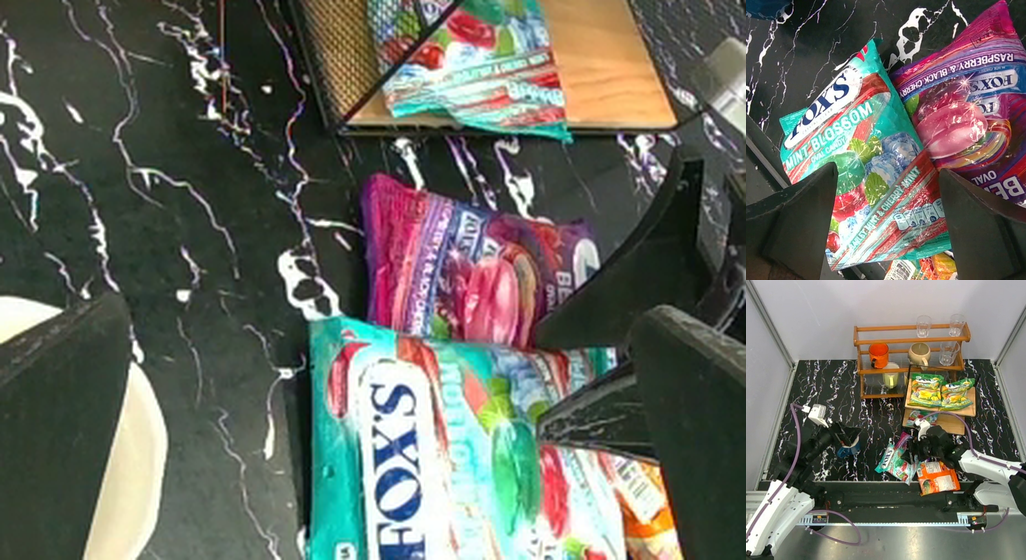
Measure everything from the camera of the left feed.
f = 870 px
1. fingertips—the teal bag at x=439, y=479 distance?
232 millimeters.
